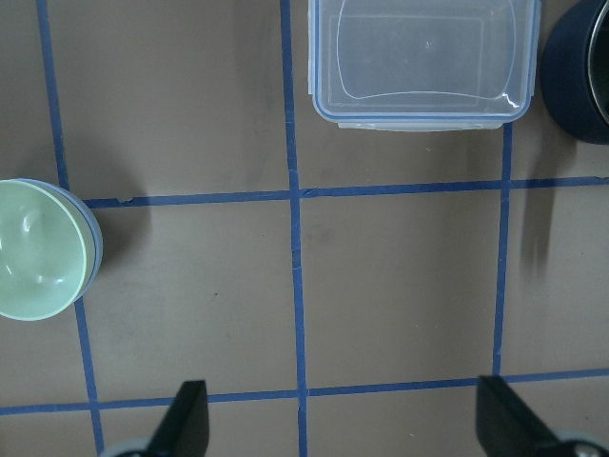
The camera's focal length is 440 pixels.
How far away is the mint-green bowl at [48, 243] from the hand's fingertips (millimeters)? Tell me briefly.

Straight-line range from the fingertips to the mint-green bowl at [48, 243]: 427 mm.

